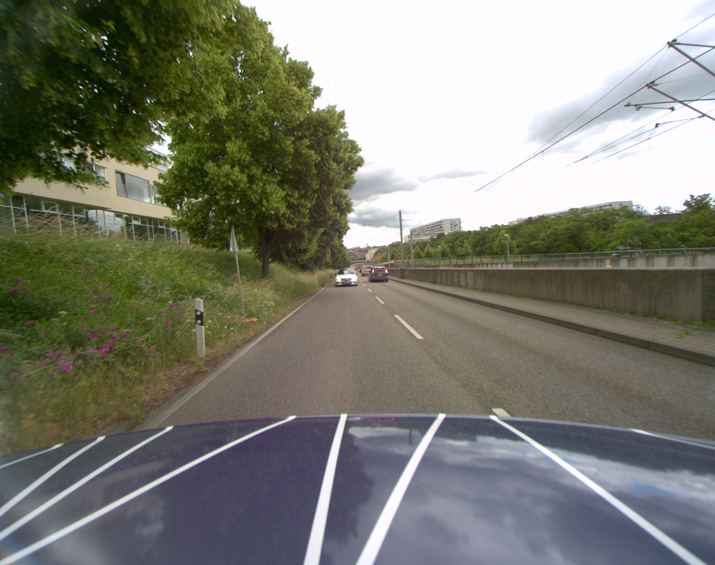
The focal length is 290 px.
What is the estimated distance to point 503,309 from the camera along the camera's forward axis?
31.7 ft

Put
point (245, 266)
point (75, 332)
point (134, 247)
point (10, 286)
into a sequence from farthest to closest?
point (245, 266) → point (134, 247) → point (10, 286) → point (75, 332)

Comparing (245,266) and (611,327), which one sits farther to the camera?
(245,266)

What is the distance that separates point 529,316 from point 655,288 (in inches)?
101

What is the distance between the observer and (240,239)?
1186 centimetres

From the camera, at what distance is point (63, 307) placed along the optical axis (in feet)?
14.9

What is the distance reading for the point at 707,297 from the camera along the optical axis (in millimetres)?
5528

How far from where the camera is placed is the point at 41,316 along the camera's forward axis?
4375mm

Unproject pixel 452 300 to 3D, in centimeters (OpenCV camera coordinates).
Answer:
(429, 79, 1354)

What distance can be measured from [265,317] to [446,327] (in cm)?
528

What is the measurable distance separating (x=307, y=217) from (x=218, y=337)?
8.44 metres

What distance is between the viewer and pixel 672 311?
20.1 feet

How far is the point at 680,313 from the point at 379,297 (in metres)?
10.8

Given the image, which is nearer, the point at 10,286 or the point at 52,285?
the point at 10,286

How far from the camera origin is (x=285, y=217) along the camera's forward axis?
42.9 feet

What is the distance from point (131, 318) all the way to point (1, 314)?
5.88 feet

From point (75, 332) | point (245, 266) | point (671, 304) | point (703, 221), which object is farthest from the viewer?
point (703, 221)

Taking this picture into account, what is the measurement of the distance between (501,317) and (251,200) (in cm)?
1009

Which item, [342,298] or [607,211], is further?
[607,211]

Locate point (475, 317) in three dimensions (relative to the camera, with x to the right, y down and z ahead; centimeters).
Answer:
(361, 107, 921)

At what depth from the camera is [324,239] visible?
28.8 metres

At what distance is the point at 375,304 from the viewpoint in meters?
13.0

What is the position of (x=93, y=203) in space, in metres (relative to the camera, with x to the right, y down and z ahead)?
(-18.22, -5.42, 18.90)
